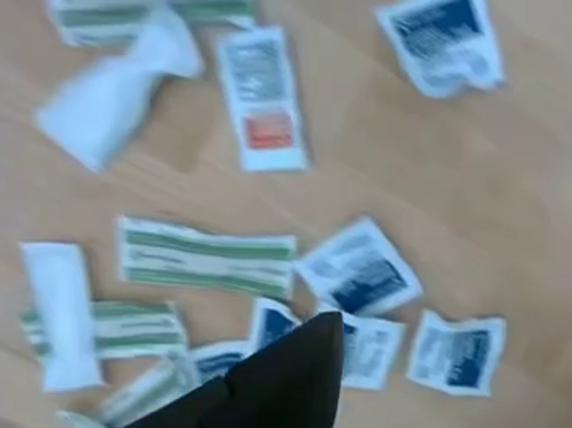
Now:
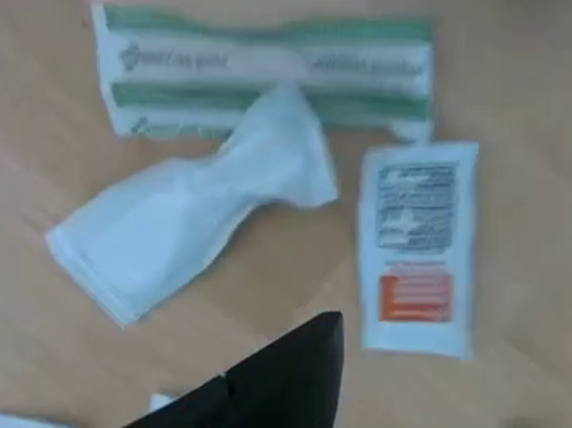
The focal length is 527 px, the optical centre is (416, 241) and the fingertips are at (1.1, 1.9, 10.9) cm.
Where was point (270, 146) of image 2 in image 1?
[158, 40]
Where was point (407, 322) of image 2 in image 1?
[266, 148]
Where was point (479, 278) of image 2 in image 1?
[305, 114]
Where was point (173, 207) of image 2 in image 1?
[108, 87]
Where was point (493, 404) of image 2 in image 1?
[334, 201]
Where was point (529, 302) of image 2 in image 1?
[341, 127]
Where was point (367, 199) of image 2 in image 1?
[224, 68]
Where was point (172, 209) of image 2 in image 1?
[108, 88]
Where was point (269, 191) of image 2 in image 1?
[162, 68]
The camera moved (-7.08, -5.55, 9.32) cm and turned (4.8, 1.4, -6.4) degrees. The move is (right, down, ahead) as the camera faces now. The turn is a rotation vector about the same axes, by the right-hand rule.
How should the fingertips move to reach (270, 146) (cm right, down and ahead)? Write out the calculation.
Match in image 1: (158, 40)
Lens distortion: small
Without the rotation = (158, 40) rotated by (-4.8, -1.4, 6.4) degrees = (171, 60)
Shift in x = 171 - 270 = -99 px
Pixels from centre = 171 - 416 = -245 px
Depth = (focal length × move right - pixels from centre × move ahead) / shift = (527 × (-7.08) - (-245) × 9.32) / (-99) = (-3731.16 - (-2283.4)) / (-99) = -1447.76 / (-99) = 14.6 cm
Right of the camera = (x - centre x) × depth / focal length = (270 - 416) × 14.6 / 527 = -4.0 cm
Down from the camera = (y - centre y) × depth / focal length = (146 - 241) × 14.6 / 527 = -2.6 cm
Offset = (right, down, depth) - fingertips = (-4.0, -2.6, 14.6) - (1.1, 1.9, 10.9) = (-5.1, -4.5, 3.7) cm
Between the fingers? no
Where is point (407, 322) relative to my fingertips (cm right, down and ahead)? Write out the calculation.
Match in image 1: (266, 148)
Lens distortion: small
Without the rotation = (266, 148) rotated by (-4.8, -1.4, 6.4) degrees = (263, 176)
Shift in y = 176 - 322 = -146 px
Pixels from centre = 176 - 241 = -65 px
Depth = (focal length × move down - pixels from centre × move ahead) / shift = (527 × (-5.55) - (-65) × 9.32) / (-146) = (-2924.85 - (-605.8)) / (-146) = -2319.05 / (-146) = 15.9 cm
Right of the camera = (x - centre x) × depth / focal length = (407 - 416) × 15.9 / 527 = -0.3 cm
Down from the camera = (y - centre y) × depth / focal length = (322 - 241) × 15.9 / 527 = 2.4 cm
Offset = (right, down, depth) - fingertips = (-0.3, 2.4, 15.9) - (1.1, 1.9, 10.9) = (-1.4, 0.5, 5.0) cm
Between the fingers? no
